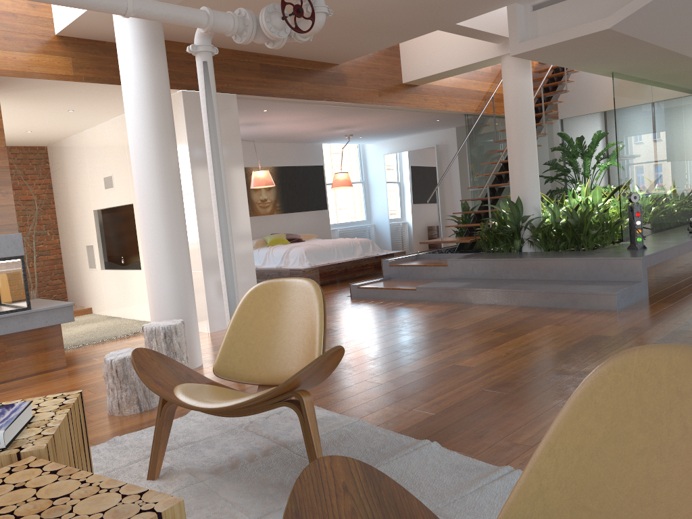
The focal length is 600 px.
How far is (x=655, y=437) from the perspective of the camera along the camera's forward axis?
1051 mm

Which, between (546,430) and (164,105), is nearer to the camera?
(546,430)

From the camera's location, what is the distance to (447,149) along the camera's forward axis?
11205 millimetres

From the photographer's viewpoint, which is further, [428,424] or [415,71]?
[415,71]

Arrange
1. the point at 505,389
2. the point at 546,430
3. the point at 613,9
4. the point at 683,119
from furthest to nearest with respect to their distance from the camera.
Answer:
the point at 683,119
the point at 613,9
the point at 505,389
the point at 546,430

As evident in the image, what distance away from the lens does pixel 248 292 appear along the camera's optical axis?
291 cm

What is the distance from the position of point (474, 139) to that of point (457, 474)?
7409 mm

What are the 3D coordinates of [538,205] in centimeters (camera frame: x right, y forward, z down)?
(218, 676, -61)

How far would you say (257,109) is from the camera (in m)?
7.25

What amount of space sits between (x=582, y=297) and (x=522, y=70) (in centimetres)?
283

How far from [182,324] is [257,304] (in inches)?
48.7

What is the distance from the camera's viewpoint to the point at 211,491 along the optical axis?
7.57ft

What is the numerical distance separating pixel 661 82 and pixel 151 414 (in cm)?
737

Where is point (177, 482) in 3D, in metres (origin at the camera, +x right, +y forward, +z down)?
(-0.67, 2.39, 0.89)

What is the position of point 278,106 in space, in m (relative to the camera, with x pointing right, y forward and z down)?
(-0.81, 7.20, -1.84)

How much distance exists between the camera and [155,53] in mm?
4155

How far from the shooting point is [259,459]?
2562 millimetres

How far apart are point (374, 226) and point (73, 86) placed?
27.4 ft

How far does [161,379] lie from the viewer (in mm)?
2458

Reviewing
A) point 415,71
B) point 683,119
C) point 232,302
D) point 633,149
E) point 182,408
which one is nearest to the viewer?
point 182,408

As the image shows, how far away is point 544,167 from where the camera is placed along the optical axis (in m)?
10.6

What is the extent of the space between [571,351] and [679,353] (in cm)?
290

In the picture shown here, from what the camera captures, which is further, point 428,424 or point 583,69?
point 583,69
